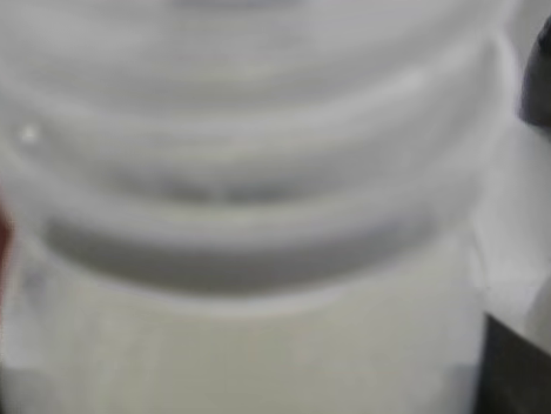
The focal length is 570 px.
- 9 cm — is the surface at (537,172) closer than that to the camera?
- no
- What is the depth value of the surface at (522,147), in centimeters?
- approximately 21.9 cm
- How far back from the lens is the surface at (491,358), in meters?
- approximately 0.084 m
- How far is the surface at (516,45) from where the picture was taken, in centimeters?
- approximately 26.5 cm
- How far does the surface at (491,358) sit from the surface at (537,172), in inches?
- approximately 5.7 in
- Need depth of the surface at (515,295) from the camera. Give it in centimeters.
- approximately 17.8 cm
